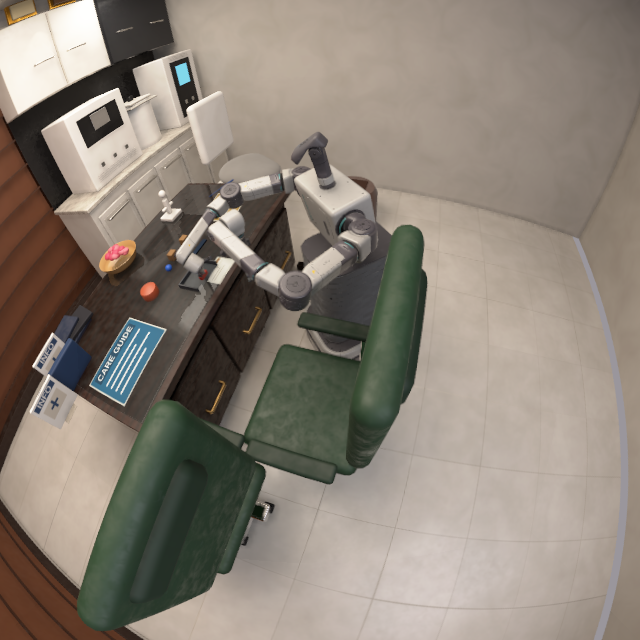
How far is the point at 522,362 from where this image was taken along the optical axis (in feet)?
6.368

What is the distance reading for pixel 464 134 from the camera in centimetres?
242.2

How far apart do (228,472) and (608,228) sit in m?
3.736

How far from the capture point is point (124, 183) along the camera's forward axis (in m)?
2.085

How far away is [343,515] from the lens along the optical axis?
1497mm

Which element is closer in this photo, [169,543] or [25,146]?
[169,543]

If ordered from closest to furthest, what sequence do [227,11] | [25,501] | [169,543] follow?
1. [169,543]
2. [25,501]
3. [227,11]

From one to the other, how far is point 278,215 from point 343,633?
2609 millimetres

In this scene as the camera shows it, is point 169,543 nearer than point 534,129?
Yes

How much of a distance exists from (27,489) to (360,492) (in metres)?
2.711

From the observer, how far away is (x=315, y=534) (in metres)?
1.440

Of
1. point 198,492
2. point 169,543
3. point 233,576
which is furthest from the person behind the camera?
point 233,576

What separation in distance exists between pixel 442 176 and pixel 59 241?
396.2cm

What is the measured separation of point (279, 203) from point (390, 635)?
270.0cm

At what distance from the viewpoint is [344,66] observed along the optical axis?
7.296 ft

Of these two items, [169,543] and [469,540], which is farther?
[469,540]

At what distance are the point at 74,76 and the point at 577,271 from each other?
5.018 m

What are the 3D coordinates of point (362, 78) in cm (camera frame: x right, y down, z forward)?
(40.1, -227.8, 228.5)

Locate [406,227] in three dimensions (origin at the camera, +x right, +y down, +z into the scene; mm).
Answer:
(218, -233, 737)

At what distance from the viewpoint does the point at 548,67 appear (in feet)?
4.979

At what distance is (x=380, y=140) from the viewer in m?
2.791

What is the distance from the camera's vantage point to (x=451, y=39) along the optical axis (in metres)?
1.704

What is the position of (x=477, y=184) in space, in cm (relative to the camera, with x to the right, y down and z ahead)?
(168.8, -145.2, 280.7)
